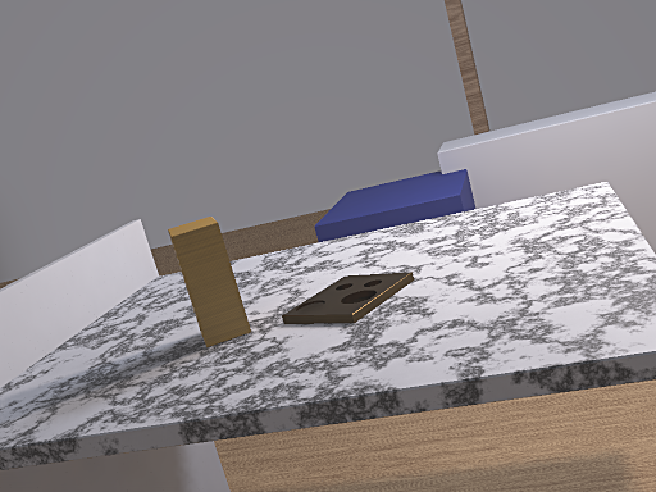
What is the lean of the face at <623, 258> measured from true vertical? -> 90°
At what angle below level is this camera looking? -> 12°
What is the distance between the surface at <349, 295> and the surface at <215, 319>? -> 7.9 inches
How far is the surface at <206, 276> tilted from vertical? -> 0°
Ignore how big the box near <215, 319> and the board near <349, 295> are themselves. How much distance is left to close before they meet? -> 2.0 inches
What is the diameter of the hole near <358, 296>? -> 2.1 inches
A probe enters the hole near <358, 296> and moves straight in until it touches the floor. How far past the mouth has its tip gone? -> 0.4 inches
